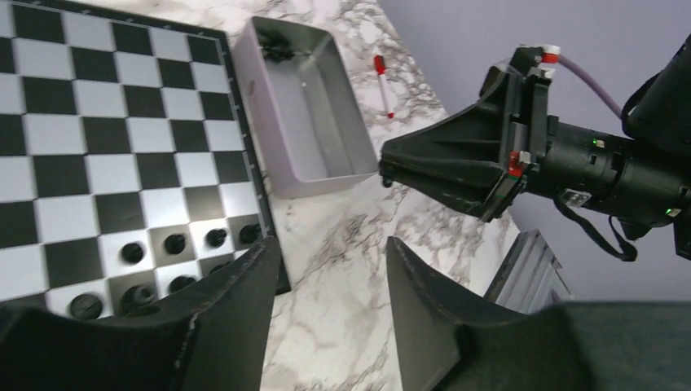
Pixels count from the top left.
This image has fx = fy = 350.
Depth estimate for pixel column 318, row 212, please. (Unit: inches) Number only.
15.5

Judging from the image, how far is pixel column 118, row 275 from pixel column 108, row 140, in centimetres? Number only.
10.7

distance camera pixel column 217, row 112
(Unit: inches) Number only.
13.5

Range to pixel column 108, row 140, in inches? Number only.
10.9

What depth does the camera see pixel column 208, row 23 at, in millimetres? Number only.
388

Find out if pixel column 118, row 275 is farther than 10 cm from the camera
Yes.

